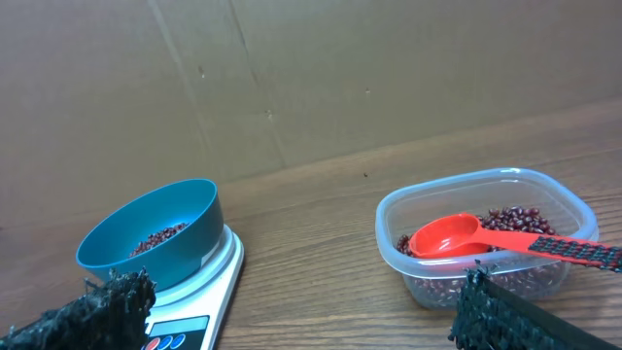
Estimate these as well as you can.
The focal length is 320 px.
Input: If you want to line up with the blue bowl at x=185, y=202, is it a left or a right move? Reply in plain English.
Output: With respect to the fingers, the blue bowl at x=185, y=202 is located on the left.
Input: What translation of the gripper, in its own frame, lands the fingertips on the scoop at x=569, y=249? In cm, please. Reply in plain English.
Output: The TCP reaches the scoop at x=569, y=249 after a tool-frame translation of 16.2 centimeters to the right, 5.3 centimeters down and 8.7 centimeters forward.
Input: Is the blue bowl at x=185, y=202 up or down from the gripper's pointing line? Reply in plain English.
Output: To aim directly at the blue bowl at x=185, y=202, the end effector must shift, in its own frame, down.
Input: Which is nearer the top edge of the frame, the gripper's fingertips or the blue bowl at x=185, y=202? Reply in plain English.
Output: The blue bowl at x=185, y=202 is closer to the top edge than the gripper's fingertips.
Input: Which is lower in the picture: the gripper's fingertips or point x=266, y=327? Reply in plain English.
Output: Point x=266, y=327 is lower in the picture.
